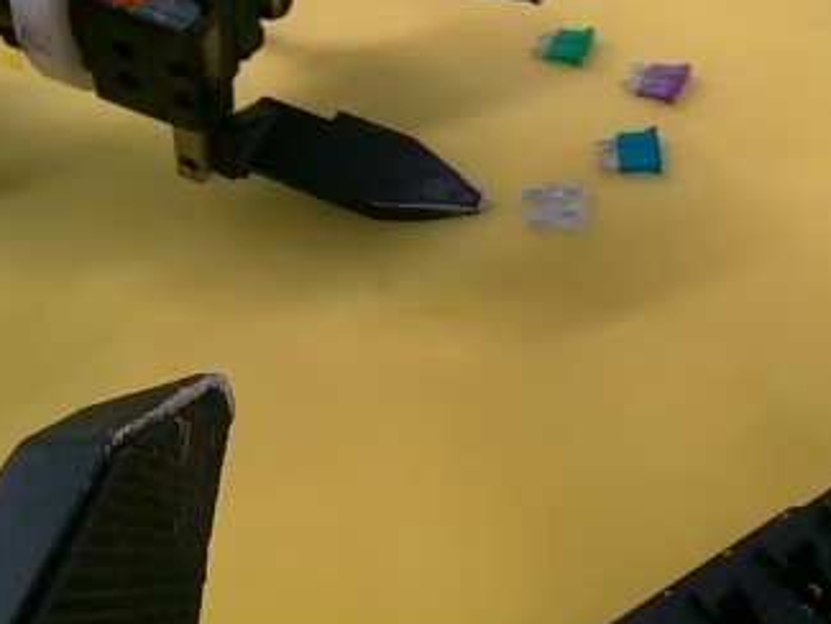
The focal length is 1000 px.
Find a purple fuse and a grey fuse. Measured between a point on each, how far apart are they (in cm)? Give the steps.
Purple fuse: at (660, 85), depth ≈ 32.3 cm
Grey fuse: at (556, 208), depth ≈ 28.5 cm
Difference in the image plane ≈ 5.8 cm
Depth difference = 32.3 - 28.5 = 3.8 cm
Straight-line distance = √(difference in the image plane² + depth difference²) = √(5.8² + 3.8²) = 6.9 cm
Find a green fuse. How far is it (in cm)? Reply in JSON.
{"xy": [563, 44], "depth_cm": 34.5}
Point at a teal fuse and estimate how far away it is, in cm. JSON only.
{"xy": [632, 152], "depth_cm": 29.8}
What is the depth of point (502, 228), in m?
0.28
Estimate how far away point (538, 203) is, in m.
0.29
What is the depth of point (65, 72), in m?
0.26
